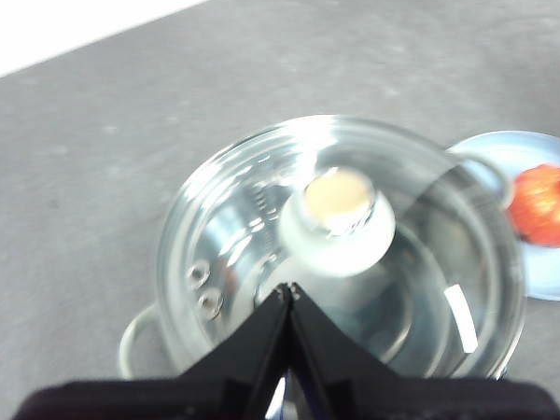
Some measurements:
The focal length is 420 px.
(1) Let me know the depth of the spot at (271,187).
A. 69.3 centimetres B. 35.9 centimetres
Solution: B
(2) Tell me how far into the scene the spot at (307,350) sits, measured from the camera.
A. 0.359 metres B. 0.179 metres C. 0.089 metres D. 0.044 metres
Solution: C
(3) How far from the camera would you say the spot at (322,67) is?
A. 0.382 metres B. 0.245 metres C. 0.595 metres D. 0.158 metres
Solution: C
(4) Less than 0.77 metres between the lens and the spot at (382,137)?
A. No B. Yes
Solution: B
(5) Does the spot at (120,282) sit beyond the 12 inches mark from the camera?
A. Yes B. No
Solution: A
